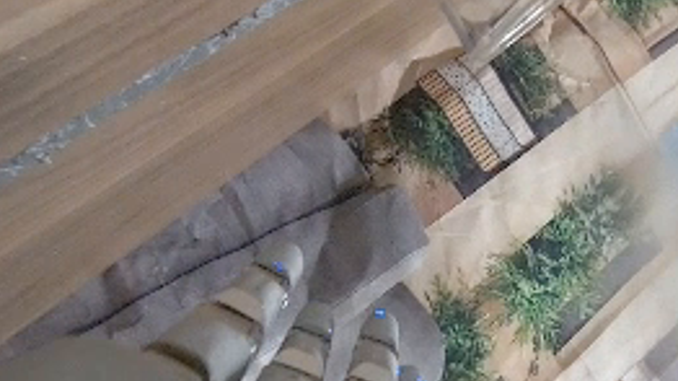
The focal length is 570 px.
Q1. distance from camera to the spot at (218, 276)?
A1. about 51.4 centimeters

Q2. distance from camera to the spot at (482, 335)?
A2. about 55.6 centimeters

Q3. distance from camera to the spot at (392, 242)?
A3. about 56.5 centimeters

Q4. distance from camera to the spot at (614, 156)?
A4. about 67.1 centimeters

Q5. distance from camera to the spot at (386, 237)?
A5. about 56.6 centimeters

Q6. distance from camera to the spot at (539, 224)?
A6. about 61.1 centimeters

